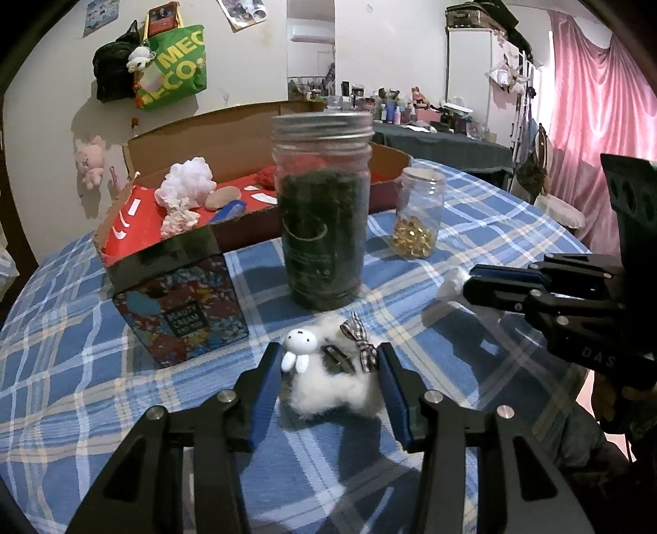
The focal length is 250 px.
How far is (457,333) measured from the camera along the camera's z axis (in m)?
0.157

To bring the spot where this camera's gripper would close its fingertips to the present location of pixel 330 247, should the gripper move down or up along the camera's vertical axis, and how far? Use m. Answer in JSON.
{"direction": "up", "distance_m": 0.056}

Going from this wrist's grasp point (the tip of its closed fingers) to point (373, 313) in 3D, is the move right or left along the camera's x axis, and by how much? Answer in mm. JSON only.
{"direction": "right", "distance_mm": 31}

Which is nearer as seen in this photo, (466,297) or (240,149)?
(466,297)

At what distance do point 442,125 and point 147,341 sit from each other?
65.67 inches

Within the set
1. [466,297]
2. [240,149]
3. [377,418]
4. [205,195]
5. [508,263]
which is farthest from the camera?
[240,149]

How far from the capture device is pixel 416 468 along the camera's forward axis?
3.66 inches

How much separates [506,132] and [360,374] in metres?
2.206

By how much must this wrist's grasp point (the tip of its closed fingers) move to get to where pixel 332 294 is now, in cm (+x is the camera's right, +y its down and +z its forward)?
(0.3, -2.8, 3.9)

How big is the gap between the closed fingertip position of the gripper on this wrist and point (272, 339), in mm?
37

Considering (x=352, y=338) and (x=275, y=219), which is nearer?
(x=352, y=338)

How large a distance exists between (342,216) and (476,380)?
0.128 metres

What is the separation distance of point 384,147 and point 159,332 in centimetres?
32.9

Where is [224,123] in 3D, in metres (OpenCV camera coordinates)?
(-0.183, -0.281, 0.345)

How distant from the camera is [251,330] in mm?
163

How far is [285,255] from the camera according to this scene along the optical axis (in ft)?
0.541

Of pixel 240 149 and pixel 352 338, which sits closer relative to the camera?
pixel 352 338

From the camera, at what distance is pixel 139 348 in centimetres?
14.3

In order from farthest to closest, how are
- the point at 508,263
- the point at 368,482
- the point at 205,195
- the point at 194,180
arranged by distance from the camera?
the point at 205,195
the point at 194,180
the point at 508,263
the point at 368,482

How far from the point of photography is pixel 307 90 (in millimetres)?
3232

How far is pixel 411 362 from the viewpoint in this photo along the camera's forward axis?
14.3cm

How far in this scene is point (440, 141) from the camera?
884 millimetres

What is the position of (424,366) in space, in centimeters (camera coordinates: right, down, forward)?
(5.8, 5.0, 14.0)

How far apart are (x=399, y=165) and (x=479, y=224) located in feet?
0.429

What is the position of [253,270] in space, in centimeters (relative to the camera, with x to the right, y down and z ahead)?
(-6.5, -1.2, 20.8)

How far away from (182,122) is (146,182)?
12.1 centimetres

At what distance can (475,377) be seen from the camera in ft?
0.427
